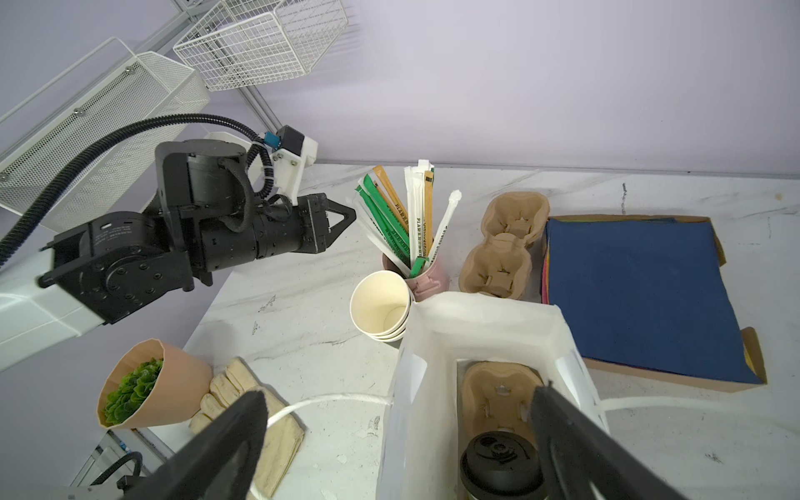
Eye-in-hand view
> Where's the shallow brown cardboard tray @ (643, 372) relative to the claw, left or right?
[A] left
[B] right
B
> How far in the gripper's pointing direction does the shallow brown cardboard tray @ (643, 372) lie beyond the fingertips?
[A] 18 cm
[B] 30 cm
[C] 49 cm
A
